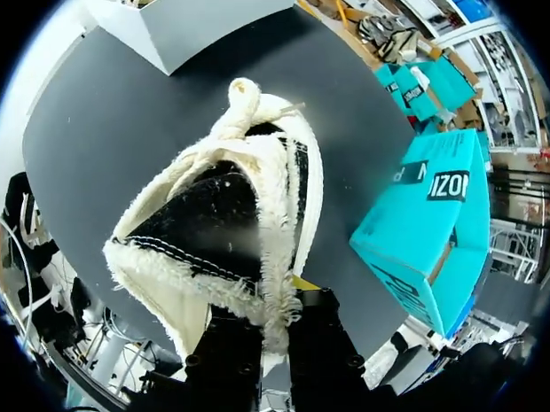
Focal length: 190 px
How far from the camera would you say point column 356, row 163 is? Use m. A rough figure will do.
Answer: 0.27 metres
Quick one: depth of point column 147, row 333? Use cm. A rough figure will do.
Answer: 22 centimetres
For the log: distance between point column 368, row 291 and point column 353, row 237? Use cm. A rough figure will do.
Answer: 14 centimetres
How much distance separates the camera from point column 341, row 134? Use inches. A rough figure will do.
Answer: 10 inches
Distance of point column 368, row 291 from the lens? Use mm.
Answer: 312 millimetres
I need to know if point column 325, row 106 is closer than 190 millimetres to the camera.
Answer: no
